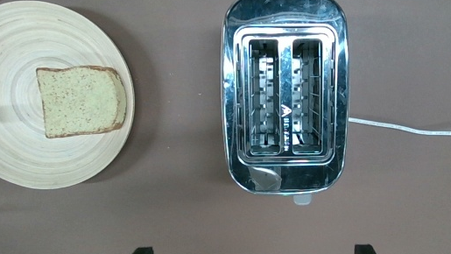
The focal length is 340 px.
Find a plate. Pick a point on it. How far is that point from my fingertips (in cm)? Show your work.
Where the fingertips would meet: pixel (254, 251), depth: about 16.4 cm
Plate: pixel (38, 34), depth: about 54.4 cm
Forward = object depth - fingertip depth = 54.4 - 16.4 = 38.0 cm
Right of the fingertips: about -37.5 cm
Down from the fingertips: about -21.2 cm
Total distance = sqrt(forward^2 + right^2 + down^2) = sqrt(38.0^2 + (-37.5)^2 + (-21.2)^2) = 57.4 cm
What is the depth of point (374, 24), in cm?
57.5
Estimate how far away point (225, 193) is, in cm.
61.1
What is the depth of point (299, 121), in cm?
49.3
